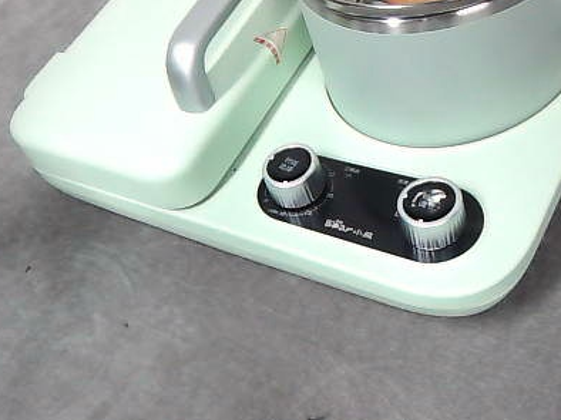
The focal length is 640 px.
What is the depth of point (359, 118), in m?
0.379
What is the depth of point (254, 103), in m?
0.402
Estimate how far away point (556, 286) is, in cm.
36.2
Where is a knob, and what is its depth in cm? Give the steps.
Location: (294, 172)
Edge pixels: (282, 147), (305, 207)
Size in pixels = √((305 − 282)² + (207 − 147)²) = 64 px
Actual size ≈ 3.8 cm
Depth = focal length × actual size / size in pixels = 640 × 3.8 / 64 = 38.0 cm
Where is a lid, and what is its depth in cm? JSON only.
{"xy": [353, 4], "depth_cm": 31.1}
